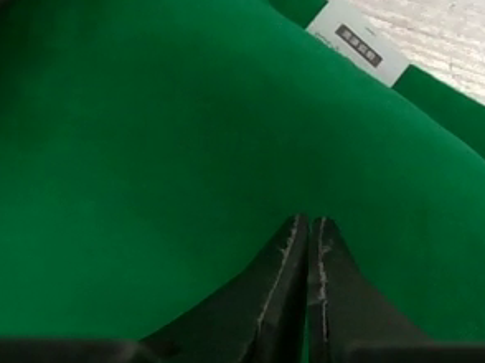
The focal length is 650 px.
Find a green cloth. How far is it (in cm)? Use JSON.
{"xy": [106, 154], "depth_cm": 17.2}
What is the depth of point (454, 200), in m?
0.148
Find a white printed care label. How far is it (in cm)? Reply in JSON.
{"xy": [340, 25], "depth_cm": 19.3}
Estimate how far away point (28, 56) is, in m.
0.170
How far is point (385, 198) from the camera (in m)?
0.153
